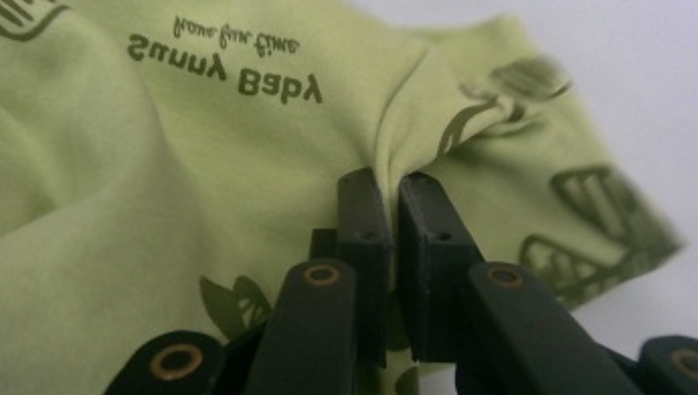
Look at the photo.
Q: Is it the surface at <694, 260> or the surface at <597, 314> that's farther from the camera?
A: The surface at <694, 260>.
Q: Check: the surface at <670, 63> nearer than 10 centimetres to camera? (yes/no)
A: No.
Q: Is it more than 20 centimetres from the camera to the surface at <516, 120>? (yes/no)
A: No.
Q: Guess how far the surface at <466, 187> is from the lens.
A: 12.0 centimetres.
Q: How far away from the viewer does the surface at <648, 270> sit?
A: 11.9 centimetres.
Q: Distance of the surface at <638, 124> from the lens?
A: 14.3 centimetres.
